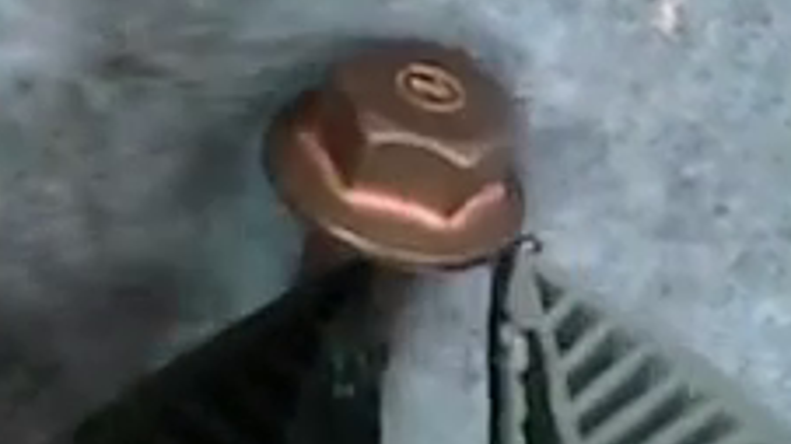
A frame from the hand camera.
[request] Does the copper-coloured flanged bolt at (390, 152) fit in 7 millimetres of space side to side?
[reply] no
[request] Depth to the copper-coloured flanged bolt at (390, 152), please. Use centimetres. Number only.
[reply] 11.1
